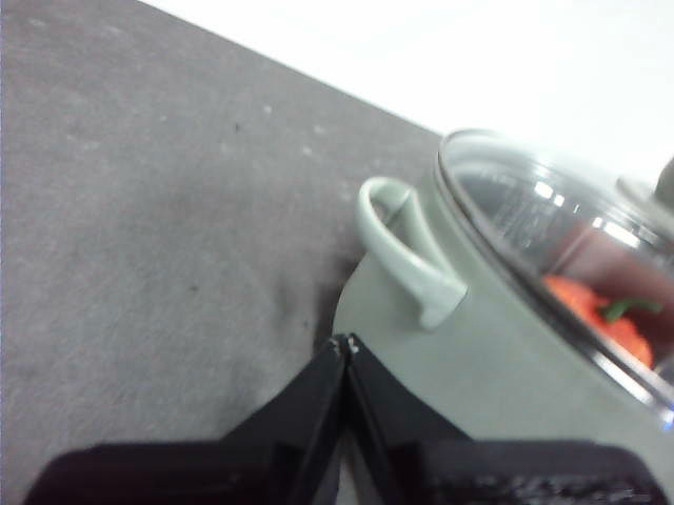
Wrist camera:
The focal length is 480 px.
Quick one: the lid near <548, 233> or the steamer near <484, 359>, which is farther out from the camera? The lid.
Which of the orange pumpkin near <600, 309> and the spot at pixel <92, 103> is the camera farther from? The spot at pixel <92, 103>.
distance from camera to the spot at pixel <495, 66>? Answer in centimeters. 72.3 cm.
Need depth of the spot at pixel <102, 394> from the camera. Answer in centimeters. 21.8 cm.
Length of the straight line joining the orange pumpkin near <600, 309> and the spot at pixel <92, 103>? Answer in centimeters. 41.2 cm.
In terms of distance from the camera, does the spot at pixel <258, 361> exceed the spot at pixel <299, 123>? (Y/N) N.
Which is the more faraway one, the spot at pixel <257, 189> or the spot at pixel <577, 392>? The spot at pixel <257, 189>.
